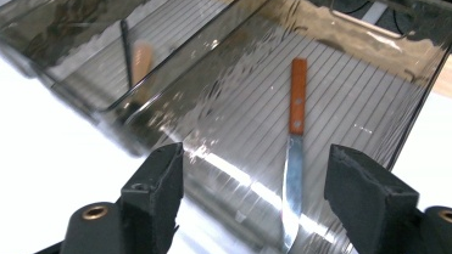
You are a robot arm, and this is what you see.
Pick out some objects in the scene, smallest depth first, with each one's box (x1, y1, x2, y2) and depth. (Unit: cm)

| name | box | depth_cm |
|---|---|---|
| knife with wooden handle | [281, 58, 307, 254] | 22.1 |
| light wooden handle utensil | [132, 40, 152, 85] | 29.5 |

